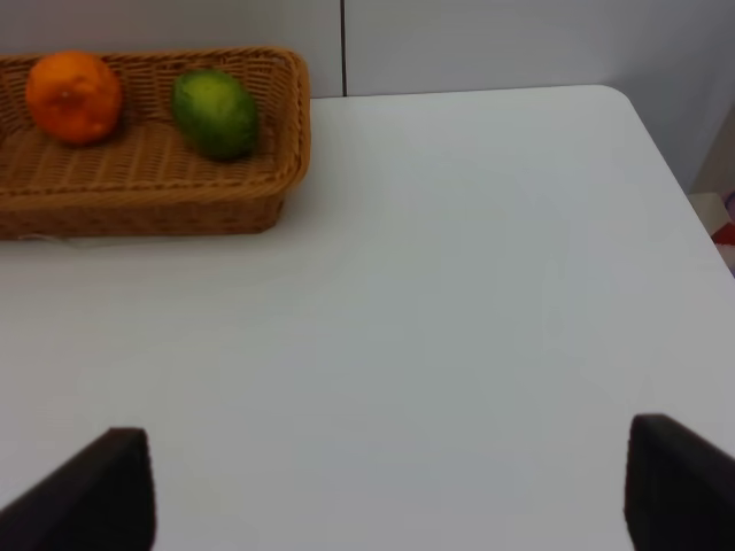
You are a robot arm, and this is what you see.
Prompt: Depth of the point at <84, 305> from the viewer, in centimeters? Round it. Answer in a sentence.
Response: The range from the camera to the point at <84, 305> is 49 cm.

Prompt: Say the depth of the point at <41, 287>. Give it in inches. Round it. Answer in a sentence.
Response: In this image, the depth of the point at <41, 287> is roughly 20 in.

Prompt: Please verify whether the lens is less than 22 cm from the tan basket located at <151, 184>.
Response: No.

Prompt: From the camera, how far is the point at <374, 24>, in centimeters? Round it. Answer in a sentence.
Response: Along the camera's viewing axis, the point at <374, 24> is 61 cm out.

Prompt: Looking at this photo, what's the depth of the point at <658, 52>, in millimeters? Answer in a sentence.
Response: The point at <658, 52> has a depth from the camera of 651 mm.

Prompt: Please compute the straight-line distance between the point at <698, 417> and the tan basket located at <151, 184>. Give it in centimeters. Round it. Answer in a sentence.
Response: Measured in 3D, the distance from the point at <698, 417> to the tan basket located at <151, 184> is 38 cm.

